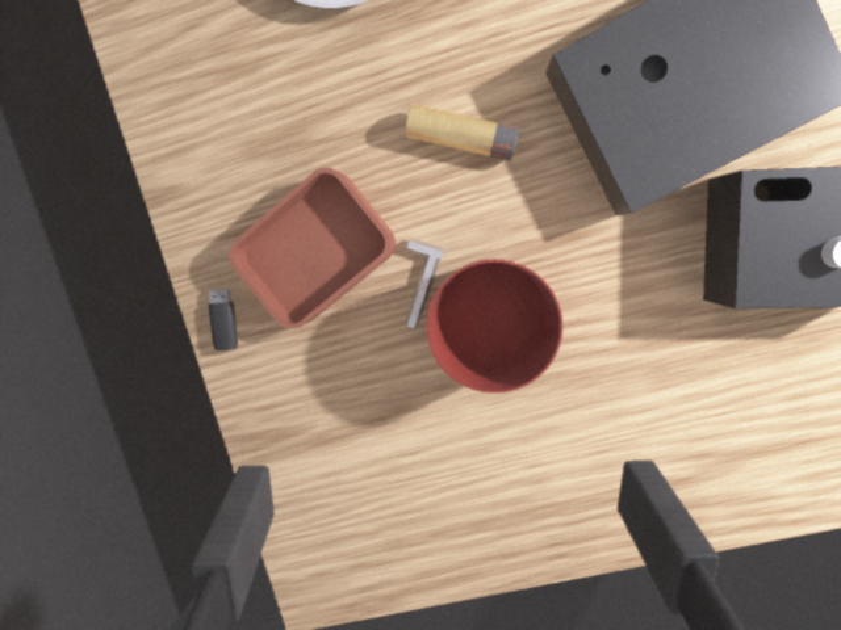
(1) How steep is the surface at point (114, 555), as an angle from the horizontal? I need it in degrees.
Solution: approximately 90 degrees
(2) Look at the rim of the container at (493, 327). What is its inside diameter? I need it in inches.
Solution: approximately 3 inches
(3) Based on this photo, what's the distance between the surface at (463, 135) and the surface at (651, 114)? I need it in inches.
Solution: approximately 4 inches
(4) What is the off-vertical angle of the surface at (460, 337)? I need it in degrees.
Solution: approximately 90 degrees
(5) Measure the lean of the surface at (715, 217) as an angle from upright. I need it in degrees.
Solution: approximately 0 degrees
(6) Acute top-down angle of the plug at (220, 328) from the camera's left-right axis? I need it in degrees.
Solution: approximately 86 degrees
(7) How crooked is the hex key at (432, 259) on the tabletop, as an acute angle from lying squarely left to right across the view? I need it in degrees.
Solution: approximately 72 degrees
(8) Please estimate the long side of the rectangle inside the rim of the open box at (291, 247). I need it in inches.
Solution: approximately 4 inches
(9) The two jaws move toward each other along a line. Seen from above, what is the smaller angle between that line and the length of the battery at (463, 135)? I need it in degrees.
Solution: approximately 14 degrees
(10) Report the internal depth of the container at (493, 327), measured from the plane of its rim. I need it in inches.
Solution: approximately 2 inches
